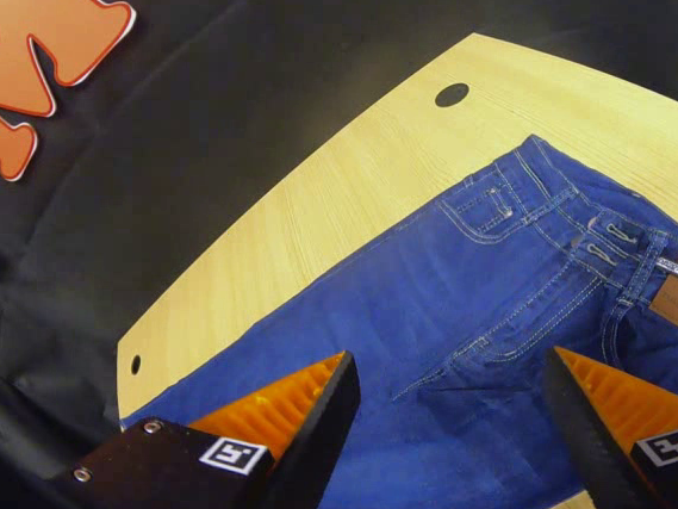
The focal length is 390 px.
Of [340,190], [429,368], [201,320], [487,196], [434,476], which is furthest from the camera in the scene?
[201,320]

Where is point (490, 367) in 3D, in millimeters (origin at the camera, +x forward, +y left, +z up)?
(239, -98, -92)

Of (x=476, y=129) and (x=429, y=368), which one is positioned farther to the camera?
(x=476, y=129)

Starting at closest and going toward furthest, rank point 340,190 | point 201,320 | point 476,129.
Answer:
1. point 476,129
2. point 340,190
3. point 201,320

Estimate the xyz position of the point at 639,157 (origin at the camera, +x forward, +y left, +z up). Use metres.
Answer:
(0.238, -0.250, 0.086)

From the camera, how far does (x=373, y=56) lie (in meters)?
0.49

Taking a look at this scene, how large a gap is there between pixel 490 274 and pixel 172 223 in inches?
20.66

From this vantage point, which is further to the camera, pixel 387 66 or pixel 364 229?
pixel 387 66

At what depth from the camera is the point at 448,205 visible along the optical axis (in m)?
0.35

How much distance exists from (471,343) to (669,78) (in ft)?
2.25

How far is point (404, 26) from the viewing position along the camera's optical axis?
1.498ft

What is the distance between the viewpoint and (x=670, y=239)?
162 mm

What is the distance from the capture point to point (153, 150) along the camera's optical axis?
48.6 centimetres

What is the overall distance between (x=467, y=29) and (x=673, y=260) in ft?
1.77

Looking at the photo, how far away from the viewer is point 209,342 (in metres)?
0.52

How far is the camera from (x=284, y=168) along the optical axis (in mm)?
605

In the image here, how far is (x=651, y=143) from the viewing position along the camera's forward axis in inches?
9.22

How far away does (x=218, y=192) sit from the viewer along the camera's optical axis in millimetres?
591

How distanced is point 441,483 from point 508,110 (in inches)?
16.83

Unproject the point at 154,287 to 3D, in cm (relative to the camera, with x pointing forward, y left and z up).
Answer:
(71.4, 38.2, -8.9)

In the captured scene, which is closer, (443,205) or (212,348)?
(443,205)

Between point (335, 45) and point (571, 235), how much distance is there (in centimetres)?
41.7

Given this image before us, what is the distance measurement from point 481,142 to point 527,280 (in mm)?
205
